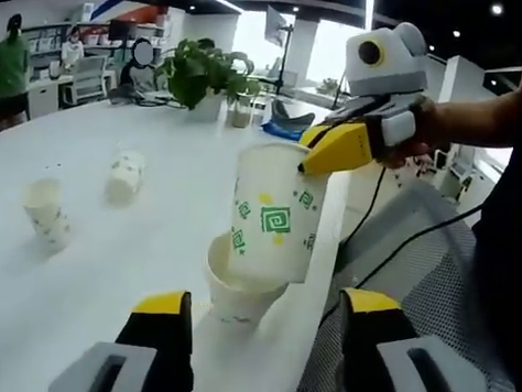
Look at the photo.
Does the paper cup at (x=278, y=203) stretch wider than 0.1 metres? True or false?
Answer:
False.
What distance separates the paper cup at (x=278, y=203) from the camera? Report lengths in m. No need to be exact.
Answer:
0.14 metres.
What is the longest dimension of the paper cup at (x=278, y=203)? Report lengths in m. No need to be exact.
Answer:
0.09 metres.
Depth to the leafy potted plant at (x=199, y=73), please. Report lengths in m. No need to be exact.
Answer:
0.68 metres.
